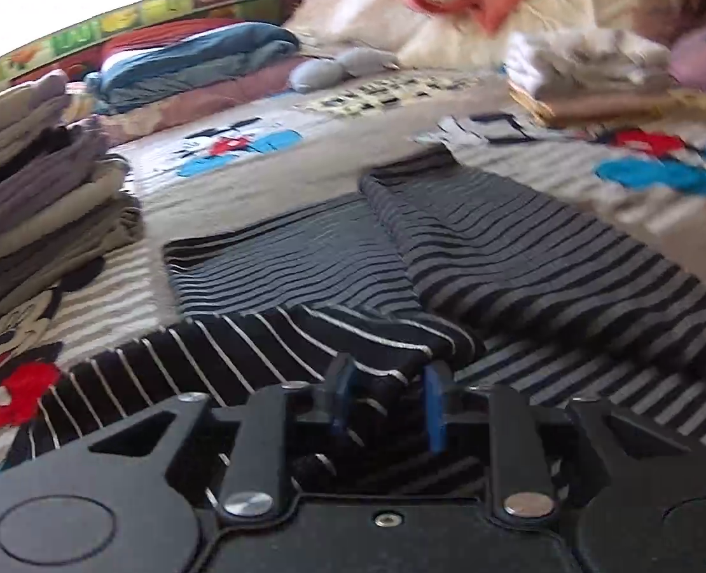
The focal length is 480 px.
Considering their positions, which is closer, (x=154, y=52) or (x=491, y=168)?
(x=491, y=168)

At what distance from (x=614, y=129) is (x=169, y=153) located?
27.65 inches

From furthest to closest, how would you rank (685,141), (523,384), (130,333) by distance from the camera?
(685,141) → (130,333) → (523,384)

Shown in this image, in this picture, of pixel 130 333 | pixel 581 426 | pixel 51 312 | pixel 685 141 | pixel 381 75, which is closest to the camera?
pixel 581 426

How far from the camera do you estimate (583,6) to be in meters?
0.665

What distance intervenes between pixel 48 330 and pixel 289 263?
0.203 metres

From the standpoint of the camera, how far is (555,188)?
0.352m

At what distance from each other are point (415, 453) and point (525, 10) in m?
0.884

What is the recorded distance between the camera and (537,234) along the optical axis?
0.849 feet

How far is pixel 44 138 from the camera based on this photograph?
0.400 m

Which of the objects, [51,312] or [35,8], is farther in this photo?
[35,8]

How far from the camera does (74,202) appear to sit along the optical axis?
412 millimetres

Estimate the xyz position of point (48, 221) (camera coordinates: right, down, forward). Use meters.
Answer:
(-0.303, -0.058, 0.395)

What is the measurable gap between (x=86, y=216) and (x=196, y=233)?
0.460ft

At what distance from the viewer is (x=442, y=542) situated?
54mm

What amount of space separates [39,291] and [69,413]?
30.5 cm

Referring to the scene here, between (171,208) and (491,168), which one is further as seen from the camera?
(171,208)

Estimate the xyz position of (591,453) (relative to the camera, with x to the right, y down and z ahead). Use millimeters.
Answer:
(41, 30, 72)

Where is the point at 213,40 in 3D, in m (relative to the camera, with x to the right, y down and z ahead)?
(-0.396, -0.665, 1.136)

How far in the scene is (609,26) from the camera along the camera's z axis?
0.635m

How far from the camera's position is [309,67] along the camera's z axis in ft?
3.332

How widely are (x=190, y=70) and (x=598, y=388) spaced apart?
1.229m

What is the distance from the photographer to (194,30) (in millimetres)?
1299
